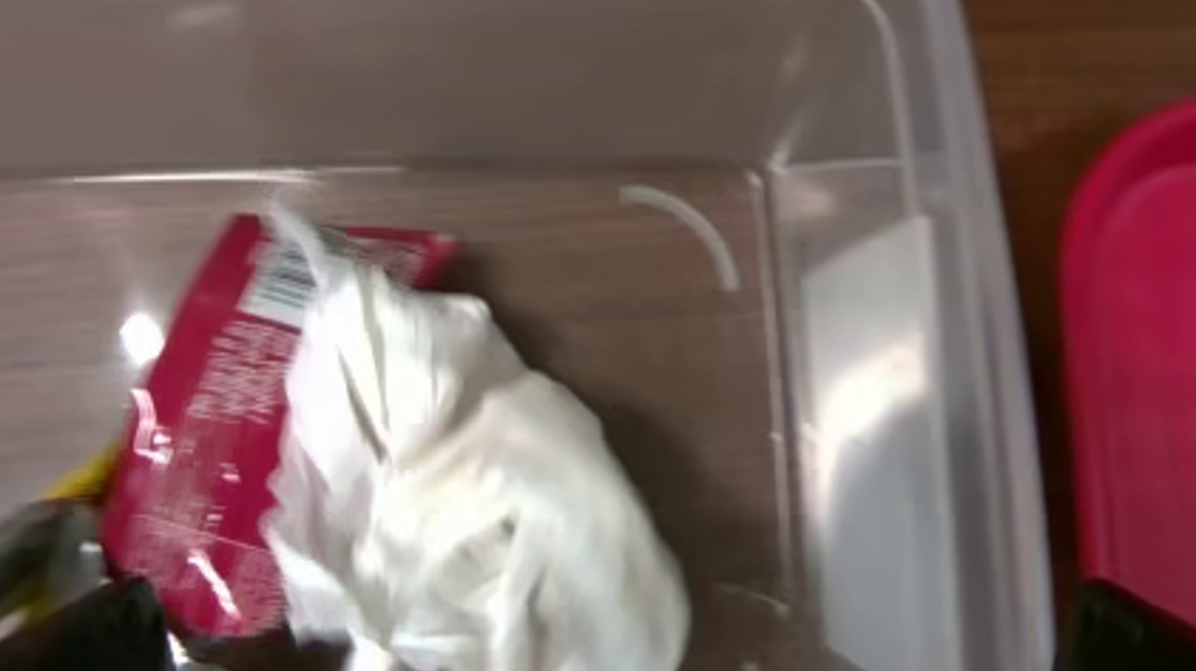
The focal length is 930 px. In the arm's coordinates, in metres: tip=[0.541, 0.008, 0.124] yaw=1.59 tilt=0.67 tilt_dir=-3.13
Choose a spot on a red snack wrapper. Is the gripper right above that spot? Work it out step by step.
Red snack wrapper: at (200, 453)
Where the gripper would land: (610, 571)
Offset right in the image ≈ -0.082 m
Offset up in the image ≈ 0.020 m
Image right, in the arm's axes = (cos(yaw), sin(yaw)) = (cos(1.59), sin(1.59)) = (-0.019, 1.000)
Image up, in the arm's axes = (-sin(yaw), cos(yaw)) = (-1.000, -0.019)
Move = offset right · image right + offset up · image up = -0.082 · (-0.019, 1.000) + 0.020 · (-1.000, -0.019) = (-0.018, -0.082) m
New position = tip + move = (0.541, 0.008) + (-0.018, -0.082) = (0.523, -0.074) m
Length of the move = √((-0.018)² + (-0.082)²) = 0.084 m
Lined up (within 0.02 m)? 0.084 ≥ 0.02, so no
